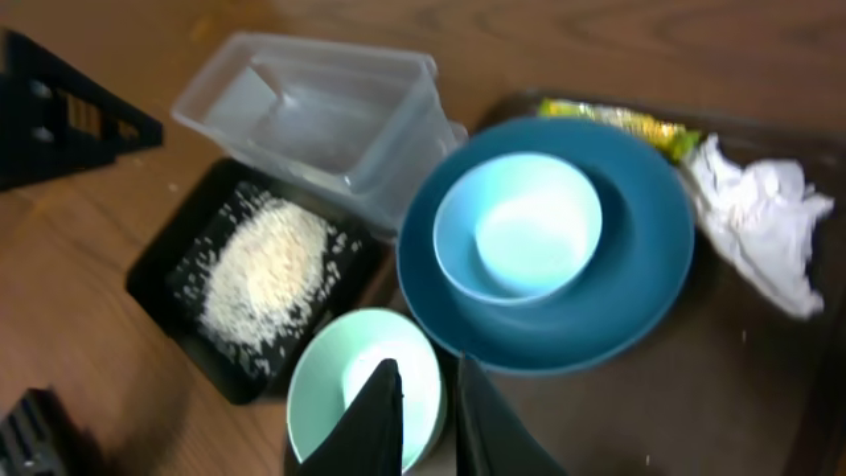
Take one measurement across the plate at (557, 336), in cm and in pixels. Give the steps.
Actual size ≈ 19.8 cm
Edge pixels: (398, 245), (693, 245)
Size in the image = 693 − 398 = 295 px
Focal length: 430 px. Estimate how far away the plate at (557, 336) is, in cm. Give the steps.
Depth = focal length × actual size / size in the image = 430 × 19.8 / 295 = 28.9 cm
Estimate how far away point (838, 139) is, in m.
0.287
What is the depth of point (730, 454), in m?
0.239
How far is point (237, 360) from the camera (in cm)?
41.0
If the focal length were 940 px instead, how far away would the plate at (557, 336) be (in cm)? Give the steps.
Depth = focal length × actual size / size in the image = 940 × 19.8 / 295 = 63.1 cm
